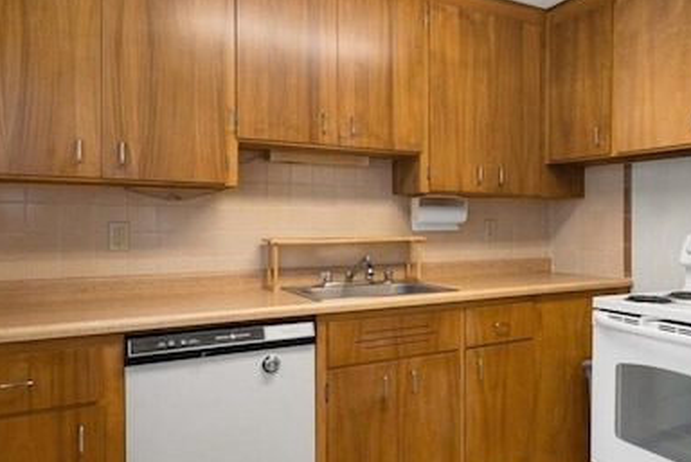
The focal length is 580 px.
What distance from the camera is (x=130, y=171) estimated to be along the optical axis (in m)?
2.28

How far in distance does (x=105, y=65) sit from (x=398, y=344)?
1.49 m

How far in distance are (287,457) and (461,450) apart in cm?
79

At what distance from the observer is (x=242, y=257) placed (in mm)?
2734

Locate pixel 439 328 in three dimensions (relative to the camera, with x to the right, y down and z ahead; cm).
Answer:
(41, 41, 242)

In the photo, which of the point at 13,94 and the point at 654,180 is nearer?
the point at 13,94

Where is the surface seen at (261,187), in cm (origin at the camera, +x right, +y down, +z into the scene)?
(-37, -19, 278)

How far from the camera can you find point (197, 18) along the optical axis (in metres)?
2.38

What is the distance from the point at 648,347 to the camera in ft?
6.38

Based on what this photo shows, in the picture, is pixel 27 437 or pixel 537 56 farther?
pixel 537 56

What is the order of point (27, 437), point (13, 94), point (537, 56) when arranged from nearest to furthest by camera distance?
1. point (27, 437)
2. point (13, 94)
3. point (537, 56)

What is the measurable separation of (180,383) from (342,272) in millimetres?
1131

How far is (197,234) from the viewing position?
2.65m

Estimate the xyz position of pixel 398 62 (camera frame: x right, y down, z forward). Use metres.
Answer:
(0.26, -0.79, 2.76)

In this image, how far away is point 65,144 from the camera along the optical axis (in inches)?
86.5

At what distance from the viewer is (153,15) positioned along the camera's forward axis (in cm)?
232

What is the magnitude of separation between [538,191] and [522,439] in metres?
1.32

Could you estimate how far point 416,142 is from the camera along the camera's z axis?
2796 millimetres

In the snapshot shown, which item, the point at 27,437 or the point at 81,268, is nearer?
the point at 27,437

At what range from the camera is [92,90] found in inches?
87.9

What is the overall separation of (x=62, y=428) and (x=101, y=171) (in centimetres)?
90

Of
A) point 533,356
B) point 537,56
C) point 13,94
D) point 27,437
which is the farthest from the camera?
point 537,56

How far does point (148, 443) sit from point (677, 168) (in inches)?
102
